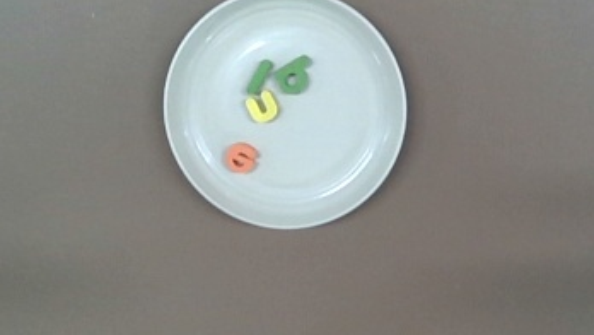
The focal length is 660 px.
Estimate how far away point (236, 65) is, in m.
0.554
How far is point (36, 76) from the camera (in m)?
0.557
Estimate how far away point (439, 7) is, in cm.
54.9
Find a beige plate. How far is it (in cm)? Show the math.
Position in the image: (342, 149)
Endpoints: (164, 108), (407, 108)
Apparent span = 407 - 164 = 243 px
True span: about 19.9 cm
Depth = focal length * true span / apparent span = 660 * 19.9 / 243 = 54.0 cm
